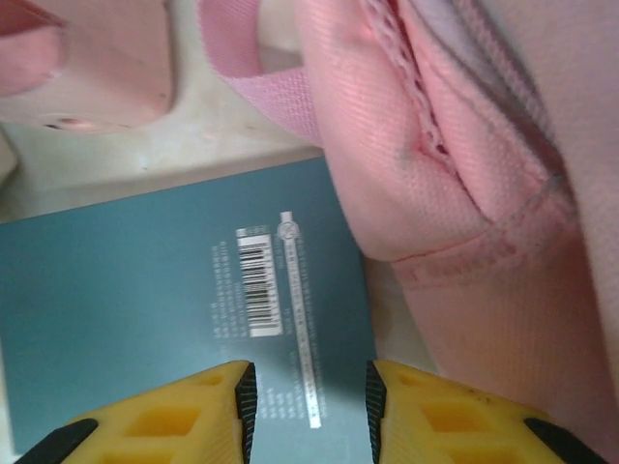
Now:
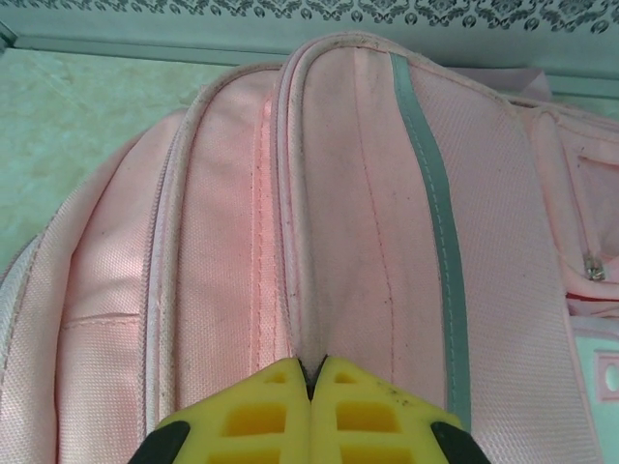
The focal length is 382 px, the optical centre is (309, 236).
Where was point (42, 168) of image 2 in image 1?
out of view
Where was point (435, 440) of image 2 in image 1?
on the gripper
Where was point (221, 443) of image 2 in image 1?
on the gripper
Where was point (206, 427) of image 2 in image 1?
on the gripper
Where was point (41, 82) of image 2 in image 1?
out of view
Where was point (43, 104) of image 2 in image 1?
out of view
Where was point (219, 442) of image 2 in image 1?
on the gripper
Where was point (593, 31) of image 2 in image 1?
out of view
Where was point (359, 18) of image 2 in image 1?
out of view
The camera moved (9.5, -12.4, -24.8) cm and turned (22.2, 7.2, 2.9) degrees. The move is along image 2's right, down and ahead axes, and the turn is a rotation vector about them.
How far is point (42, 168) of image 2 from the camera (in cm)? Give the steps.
In image 1: out of view, so can't triangulate
Depth by eye ≈ 49.9 cm
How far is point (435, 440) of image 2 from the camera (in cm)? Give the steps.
In image 1: it moves with the camera, so can't triangulate
Depth by eye ≈ 5.8 cm
